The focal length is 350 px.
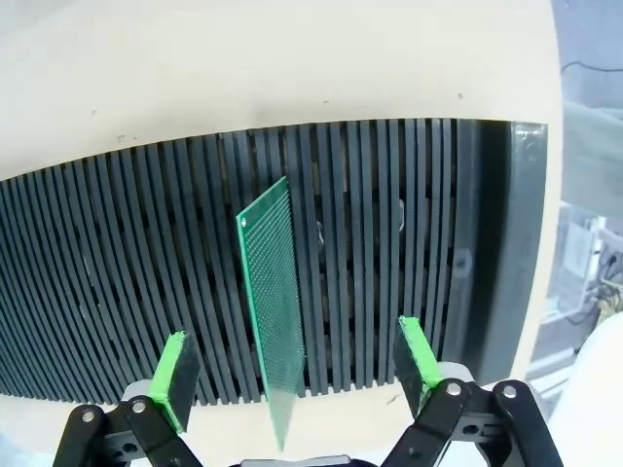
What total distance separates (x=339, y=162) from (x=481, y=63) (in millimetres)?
120

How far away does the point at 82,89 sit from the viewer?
0.17 metres

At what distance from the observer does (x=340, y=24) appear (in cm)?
17.4

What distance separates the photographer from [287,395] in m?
0.18

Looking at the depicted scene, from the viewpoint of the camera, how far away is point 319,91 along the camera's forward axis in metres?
0.19

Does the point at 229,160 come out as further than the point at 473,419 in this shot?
Yes

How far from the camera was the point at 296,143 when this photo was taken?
0.578 ft

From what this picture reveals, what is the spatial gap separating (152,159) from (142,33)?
3.09 inches

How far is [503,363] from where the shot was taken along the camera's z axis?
0.691 ft

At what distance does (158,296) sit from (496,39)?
0.881 feet

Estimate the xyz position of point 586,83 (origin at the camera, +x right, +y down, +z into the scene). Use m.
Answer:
(1.159, -0.669, 1.060)

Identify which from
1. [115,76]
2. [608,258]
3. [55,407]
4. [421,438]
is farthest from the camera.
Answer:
[608,258]

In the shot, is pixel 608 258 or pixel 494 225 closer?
pixel 494 225

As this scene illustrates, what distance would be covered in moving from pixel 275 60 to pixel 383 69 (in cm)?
6.2

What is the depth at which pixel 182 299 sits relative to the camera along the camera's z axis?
19.5 centimetres

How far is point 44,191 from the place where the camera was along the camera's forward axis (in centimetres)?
16.4

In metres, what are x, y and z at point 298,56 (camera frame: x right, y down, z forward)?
(-0.008, -0.102, 0.178)

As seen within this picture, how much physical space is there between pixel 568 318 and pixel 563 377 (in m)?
0.38

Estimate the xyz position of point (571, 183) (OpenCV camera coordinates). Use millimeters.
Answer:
(833, -185, 910)

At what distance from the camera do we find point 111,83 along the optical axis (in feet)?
0.55

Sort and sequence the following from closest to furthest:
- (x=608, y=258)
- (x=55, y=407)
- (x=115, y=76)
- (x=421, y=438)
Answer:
(x=421, y=438) → (x=115, y=76) → (x=55, y=407) → (x=608, y=258)

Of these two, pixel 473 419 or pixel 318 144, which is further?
pixel 318 144

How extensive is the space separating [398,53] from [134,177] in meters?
0.17
